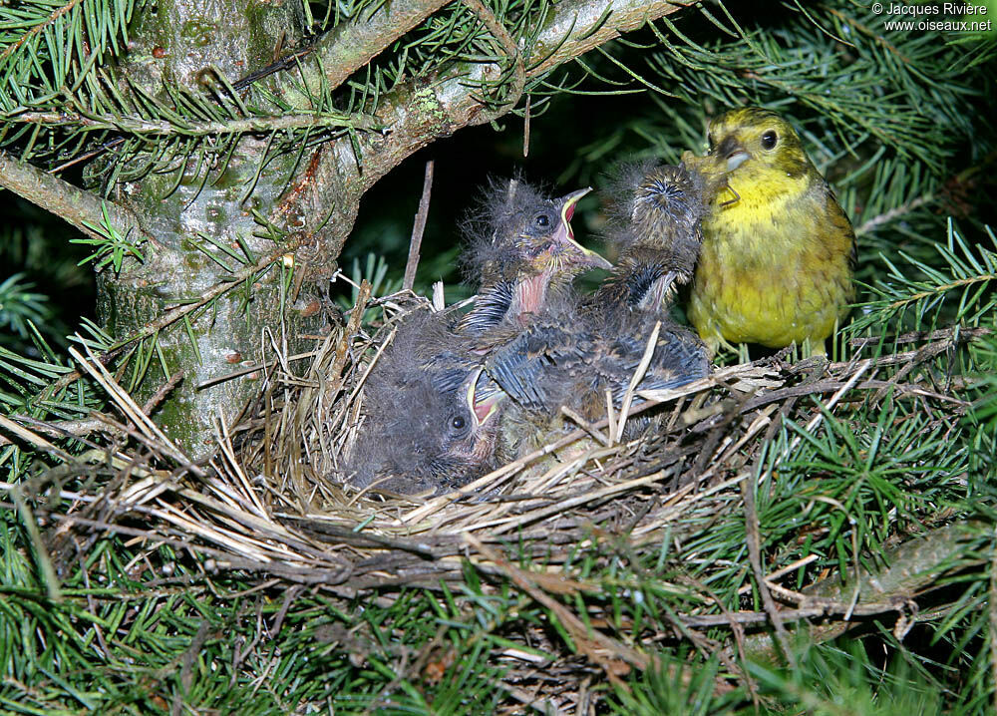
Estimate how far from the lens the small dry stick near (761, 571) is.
approx. 0.382 m
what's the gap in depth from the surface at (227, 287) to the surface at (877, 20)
approx. 0.098 m
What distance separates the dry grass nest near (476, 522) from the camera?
approx. 0.429 m
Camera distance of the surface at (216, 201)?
approx. 0.437 m
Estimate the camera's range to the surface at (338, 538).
approx. 0.412 m
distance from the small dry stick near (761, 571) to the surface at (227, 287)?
approx. 0.200 m
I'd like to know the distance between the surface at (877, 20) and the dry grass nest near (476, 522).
approx. 0.278 m
